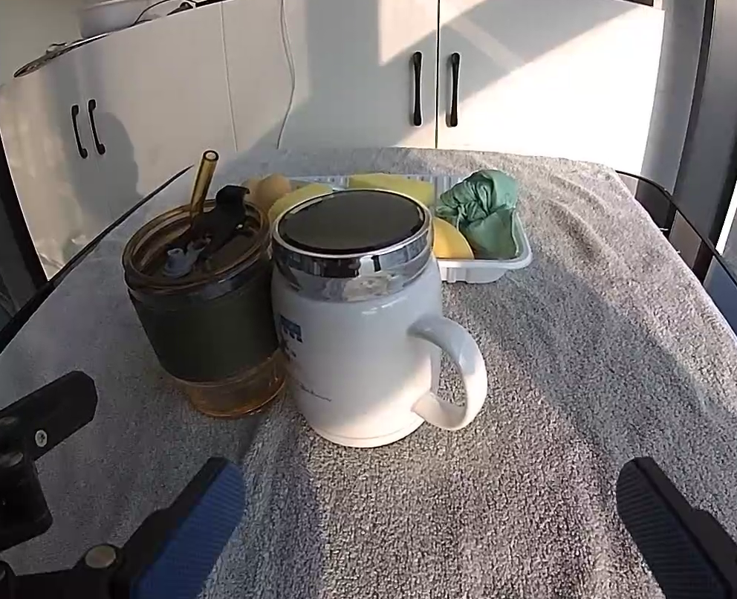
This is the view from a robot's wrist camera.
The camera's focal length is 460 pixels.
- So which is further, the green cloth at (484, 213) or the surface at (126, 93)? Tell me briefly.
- Looks like the surface at (126, 93).
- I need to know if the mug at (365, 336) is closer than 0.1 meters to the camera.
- No
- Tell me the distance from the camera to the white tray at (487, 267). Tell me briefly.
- 0.335 meters from the camera.
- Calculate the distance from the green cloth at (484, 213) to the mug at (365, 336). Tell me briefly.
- approx 0.234 meters
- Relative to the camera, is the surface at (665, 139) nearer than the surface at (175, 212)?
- No
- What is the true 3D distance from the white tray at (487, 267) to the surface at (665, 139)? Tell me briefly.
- Somewhere around 0.602 meters.
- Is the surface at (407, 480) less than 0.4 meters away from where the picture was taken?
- Yes
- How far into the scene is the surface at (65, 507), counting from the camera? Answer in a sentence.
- It's 0.213 meters away.
